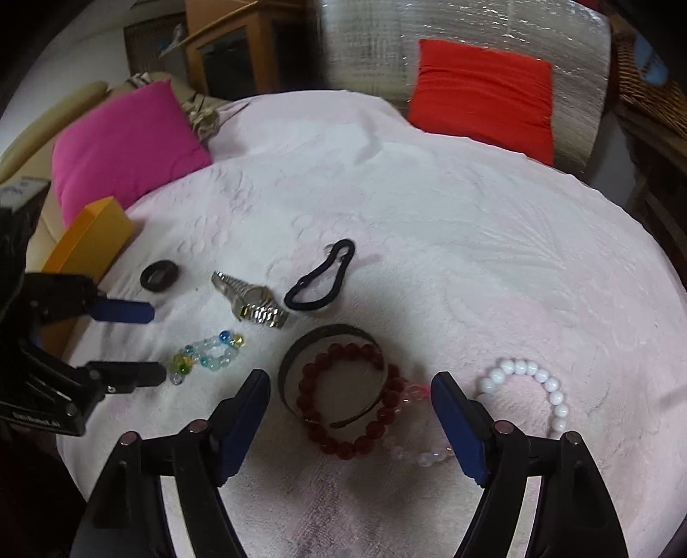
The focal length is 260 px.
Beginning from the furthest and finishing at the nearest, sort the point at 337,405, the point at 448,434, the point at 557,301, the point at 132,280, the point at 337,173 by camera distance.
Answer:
the point at 337,173
the point at 132,280
the point at 557,301
the point at 337,405
the point at 448,434

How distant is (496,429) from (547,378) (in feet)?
0.308

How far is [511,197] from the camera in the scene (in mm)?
262

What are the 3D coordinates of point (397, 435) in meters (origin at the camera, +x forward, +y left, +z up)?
(0.123, -0.026, -0.069)

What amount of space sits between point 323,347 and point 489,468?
0.118 m

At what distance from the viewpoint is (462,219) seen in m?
0.229

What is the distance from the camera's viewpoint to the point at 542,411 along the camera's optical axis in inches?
4.65

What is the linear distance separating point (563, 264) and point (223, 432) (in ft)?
0.921

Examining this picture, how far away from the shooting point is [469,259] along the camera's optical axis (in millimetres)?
190

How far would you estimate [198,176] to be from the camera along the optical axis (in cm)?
38.7

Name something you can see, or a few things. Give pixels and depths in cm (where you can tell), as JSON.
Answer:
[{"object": "white bead bracelet", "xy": [529, 370]}, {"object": "dark bangle", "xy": [330, 330]}, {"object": "orange box", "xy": [89, 240]}, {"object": "white-pink cloth", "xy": [472, 214], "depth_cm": 23.5}, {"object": "dark red bead bracelet", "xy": [306, 388]}, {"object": "pink cushion", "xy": [125, 142]}]

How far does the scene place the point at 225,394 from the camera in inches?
5.75

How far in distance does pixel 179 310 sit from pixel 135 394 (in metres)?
0.083

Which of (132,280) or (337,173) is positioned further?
(337,173)

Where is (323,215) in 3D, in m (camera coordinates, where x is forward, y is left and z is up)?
(0.243, 0.024, 0.083)

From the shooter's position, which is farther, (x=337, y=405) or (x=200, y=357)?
(x=200, y=357)

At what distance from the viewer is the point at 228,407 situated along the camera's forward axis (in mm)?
86

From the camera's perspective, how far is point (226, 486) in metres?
0.110
